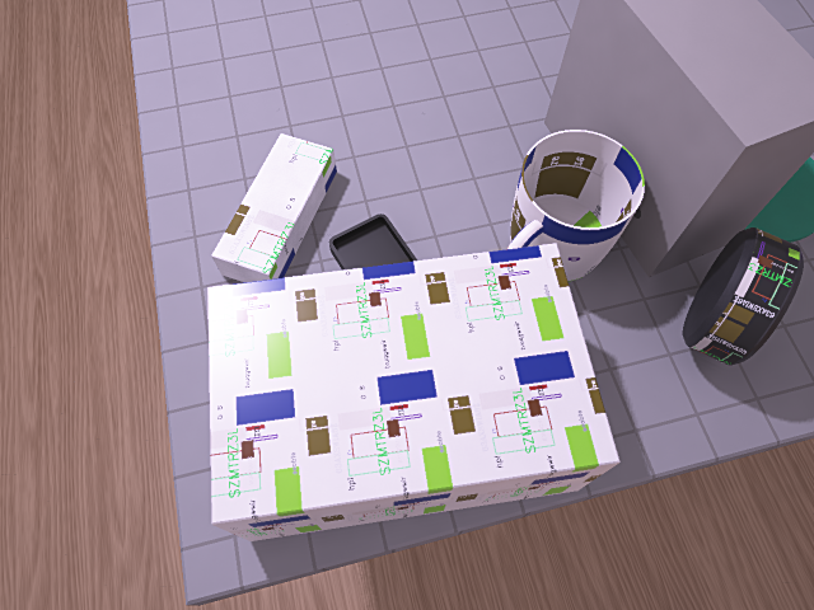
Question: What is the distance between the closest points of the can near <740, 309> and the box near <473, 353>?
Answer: 0.08 meters.

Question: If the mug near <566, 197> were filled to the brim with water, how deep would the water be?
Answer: 0.07 meters.

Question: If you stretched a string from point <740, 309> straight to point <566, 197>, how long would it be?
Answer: 0.16 meters.

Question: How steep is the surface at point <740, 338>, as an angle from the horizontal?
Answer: 67 degrees.

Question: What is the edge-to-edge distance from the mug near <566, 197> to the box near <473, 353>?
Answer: 0.01 meters.

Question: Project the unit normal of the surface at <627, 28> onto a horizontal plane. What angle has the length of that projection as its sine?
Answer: 90 degrees.

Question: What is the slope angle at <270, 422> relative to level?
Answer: 0 degrees.

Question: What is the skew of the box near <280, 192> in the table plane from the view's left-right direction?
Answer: 70 degrees.

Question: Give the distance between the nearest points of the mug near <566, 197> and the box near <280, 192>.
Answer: 0.14 meters.

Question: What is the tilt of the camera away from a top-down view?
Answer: 25 degrees.

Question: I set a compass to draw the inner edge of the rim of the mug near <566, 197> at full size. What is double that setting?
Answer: 0.07 meters.

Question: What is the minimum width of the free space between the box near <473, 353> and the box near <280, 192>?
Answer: 0.04 meters.

